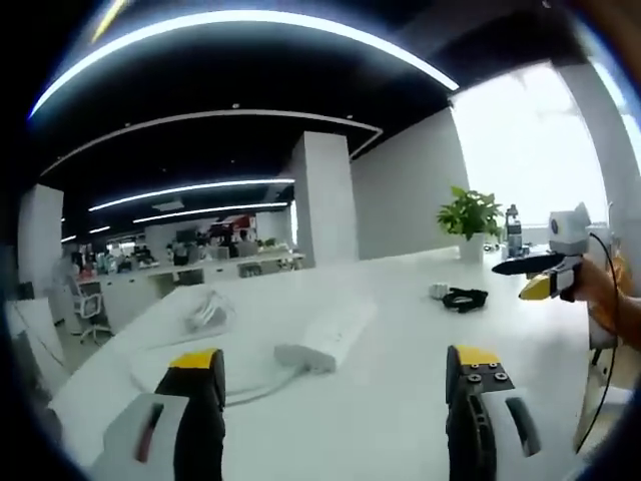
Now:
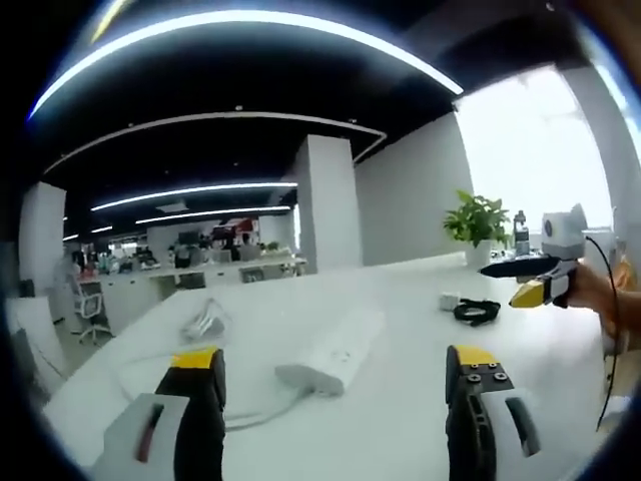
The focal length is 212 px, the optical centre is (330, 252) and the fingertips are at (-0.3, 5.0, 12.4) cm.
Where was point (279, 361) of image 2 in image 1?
[278, 341]
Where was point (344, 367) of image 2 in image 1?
[337, 346]
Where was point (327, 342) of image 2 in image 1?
[322, 325]
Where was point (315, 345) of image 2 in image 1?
[311, 328]
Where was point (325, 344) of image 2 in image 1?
[320, 327]
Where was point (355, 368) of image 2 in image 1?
[347, 347]
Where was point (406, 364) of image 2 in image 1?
[396, 345]
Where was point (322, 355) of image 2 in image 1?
[317, 336]
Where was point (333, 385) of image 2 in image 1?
[326, 362]
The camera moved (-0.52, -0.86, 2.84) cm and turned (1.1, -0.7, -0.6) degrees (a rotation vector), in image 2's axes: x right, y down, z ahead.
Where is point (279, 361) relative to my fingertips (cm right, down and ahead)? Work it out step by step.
Same point in image 1: (278, 341)
Lens distortion: too large to triangulate
Depth: about 27.4 cm
Right of the camera: about -7.3 cm
Down from the camera: about 15.9 cm
From the fingertips = (right, down, depth) - fingertips = (-7.3, 15.9, 27.4) - (-0.3, 5.0, 12.4) = (-7.0, 10.9, 15.0) cm
Between the fingers? no
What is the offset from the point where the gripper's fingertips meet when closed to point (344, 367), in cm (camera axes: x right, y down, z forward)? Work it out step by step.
Same point in image 1: (337, 346)
Lens distortion: too large to triangulate
Depth: about 21.5 cm
Right of the camera: about 1.6 cm
Down from the camera: about 13.0 cm
From the fingertips = (right, down, depth) - fingertips = (1.6, 13.0, 21.5) - (-0.3, 5.0, 12.4) = (1.9, 8.0, 9.1) cm
Between the fingers? no
